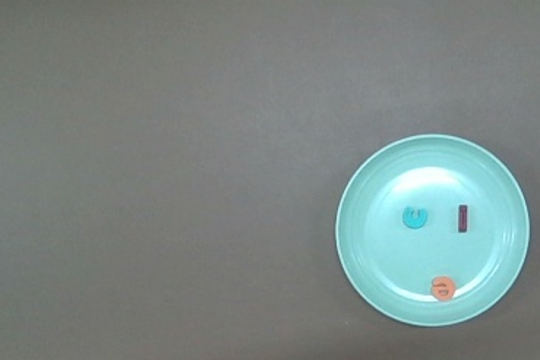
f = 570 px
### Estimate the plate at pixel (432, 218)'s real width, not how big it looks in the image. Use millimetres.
approx. 197mm

